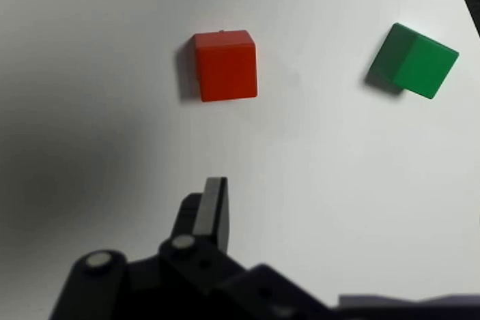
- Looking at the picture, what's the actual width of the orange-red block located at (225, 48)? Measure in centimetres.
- 5.0 centimetres.
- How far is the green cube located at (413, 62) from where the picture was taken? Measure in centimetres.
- 43.0 centimetres.
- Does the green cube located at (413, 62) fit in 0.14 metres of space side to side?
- Yes.
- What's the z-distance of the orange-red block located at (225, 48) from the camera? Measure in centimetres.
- 39.2 centimetres.
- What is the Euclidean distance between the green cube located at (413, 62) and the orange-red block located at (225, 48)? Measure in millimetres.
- 174 millimetres.
